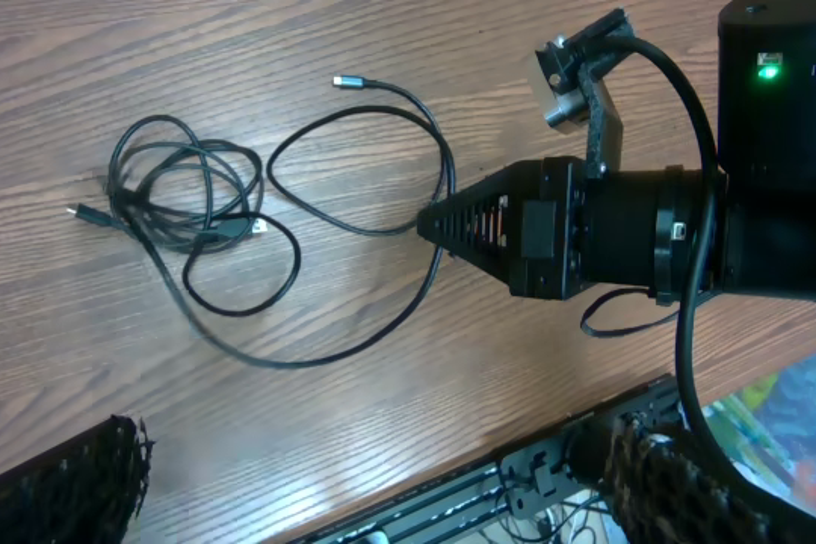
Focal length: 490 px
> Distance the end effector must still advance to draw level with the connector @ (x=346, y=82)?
0.435 m
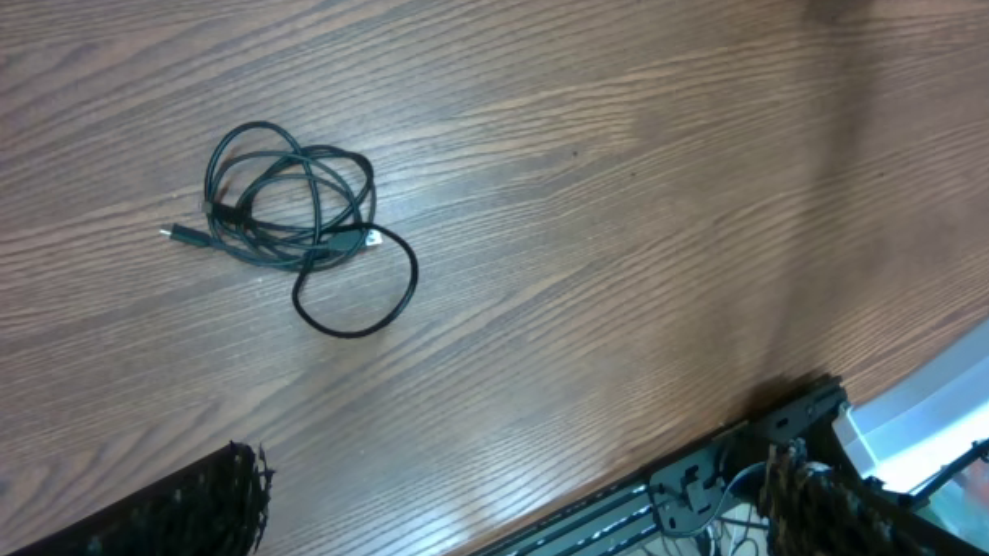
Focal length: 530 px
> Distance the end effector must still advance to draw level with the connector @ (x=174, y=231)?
0.303 m
